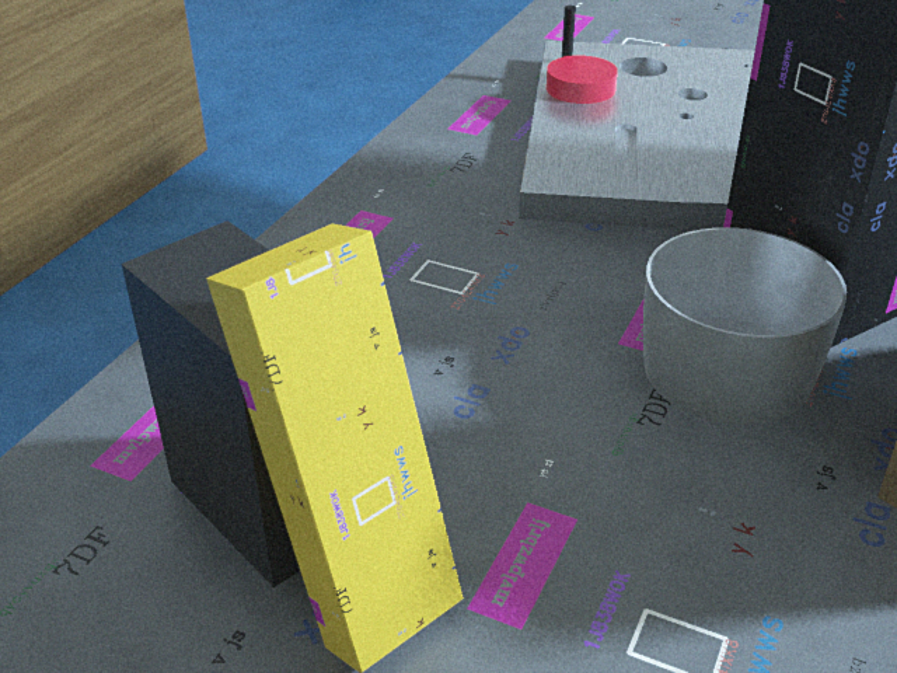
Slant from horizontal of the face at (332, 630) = 90 deg
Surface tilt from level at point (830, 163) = 90 deg
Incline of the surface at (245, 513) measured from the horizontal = 90 deg
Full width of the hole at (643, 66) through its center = 3.1 centimetres
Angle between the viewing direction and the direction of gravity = 53 deg
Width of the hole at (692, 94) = 1.8 centimetres
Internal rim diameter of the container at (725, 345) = 7.8 centimetres
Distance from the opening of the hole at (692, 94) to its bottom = 0.6 centimetres
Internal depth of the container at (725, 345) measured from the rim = 4.6 centimetres
